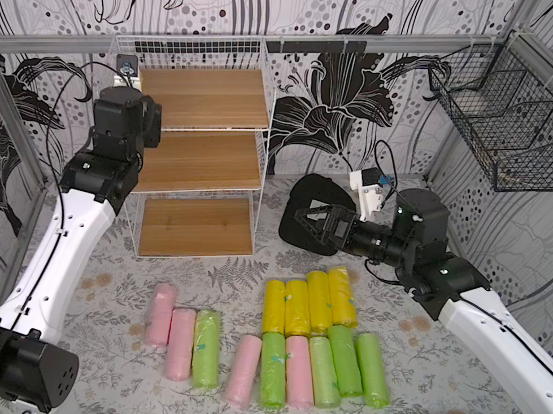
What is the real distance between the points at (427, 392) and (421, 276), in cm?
43.0
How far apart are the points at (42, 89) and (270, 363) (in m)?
0.857
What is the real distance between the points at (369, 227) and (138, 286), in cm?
58.1
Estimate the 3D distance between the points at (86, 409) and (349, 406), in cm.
52.7
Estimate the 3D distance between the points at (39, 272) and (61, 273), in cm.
2.3
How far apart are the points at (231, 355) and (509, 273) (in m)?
0.670
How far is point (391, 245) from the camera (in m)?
0.624
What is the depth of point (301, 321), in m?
0.896
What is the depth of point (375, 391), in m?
0.812
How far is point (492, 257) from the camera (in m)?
1.019
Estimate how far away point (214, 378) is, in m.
0.835
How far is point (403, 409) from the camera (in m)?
0.822
